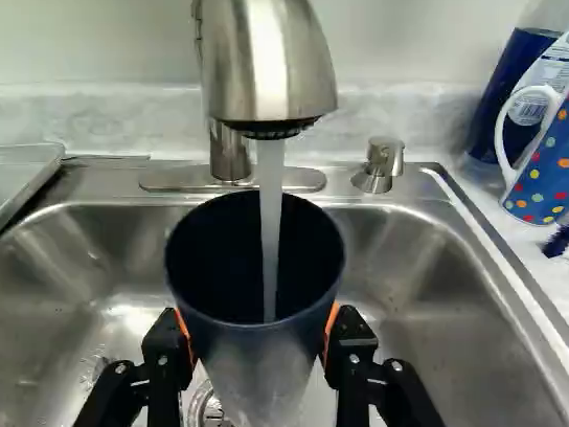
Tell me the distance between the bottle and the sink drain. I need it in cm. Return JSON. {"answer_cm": 54.7}
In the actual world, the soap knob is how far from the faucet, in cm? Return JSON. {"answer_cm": 27.6}
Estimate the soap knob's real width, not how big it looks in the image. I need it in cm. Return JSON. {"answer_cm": 4.9}
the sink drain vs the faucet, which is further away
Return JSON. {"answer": "sink drain"}
